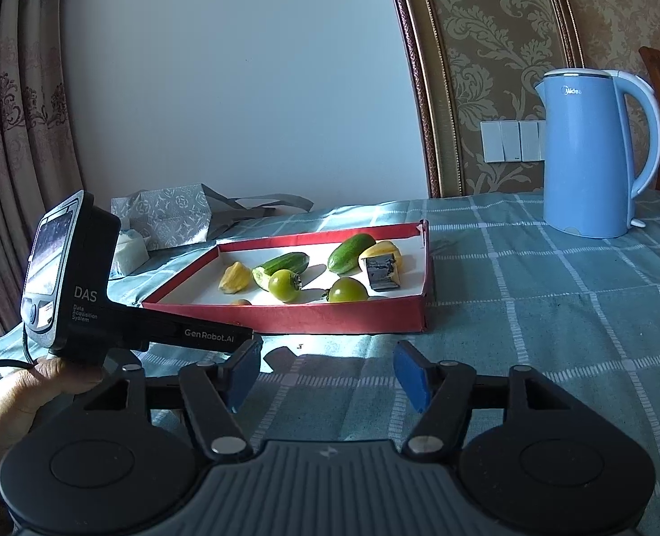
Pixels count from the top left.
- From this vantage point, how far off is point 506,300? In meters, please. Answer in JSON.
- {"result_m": 0.283}
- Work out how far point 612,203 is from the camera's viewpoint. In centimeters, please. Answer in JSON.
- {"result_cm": 32.6}
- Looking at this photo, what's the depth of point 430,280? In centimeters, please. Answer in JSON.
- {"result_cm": 31.6}
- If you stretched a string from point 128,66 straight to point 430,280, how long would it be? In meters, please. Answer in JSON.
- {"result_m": 1.148}
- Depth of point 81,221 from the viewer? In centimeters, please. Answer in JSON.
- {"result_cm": 14.3}
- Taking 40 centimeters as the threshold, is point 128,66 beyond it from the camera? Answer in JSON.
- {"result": true}
